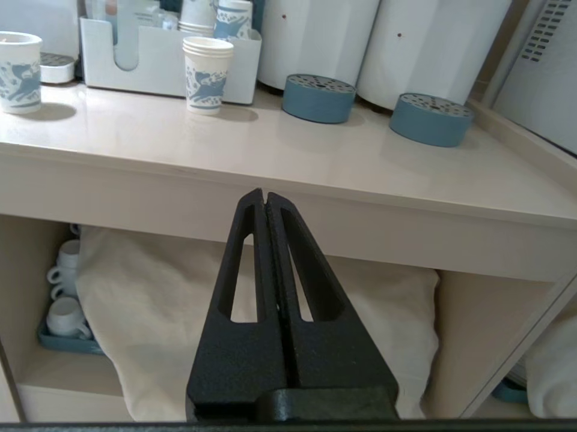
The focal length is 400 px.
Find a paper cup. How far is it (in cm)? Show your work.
Location: (237, 20)
Opposite edges: (216, 20), (251, 20)
Span in pixels = 251 - 216 = 35 px
Actual span: about 5.5 cm
Depth = focal length * actual span / span in pixels = 400 * 5.5 / 35 = 62.9 cm
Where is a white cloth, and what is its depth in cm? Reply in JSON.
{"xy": [146, 272], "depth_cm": 75.4}
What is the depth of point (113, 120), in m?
0.545
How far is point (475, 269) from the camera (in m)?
0.528
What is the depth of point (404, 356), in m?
0.755
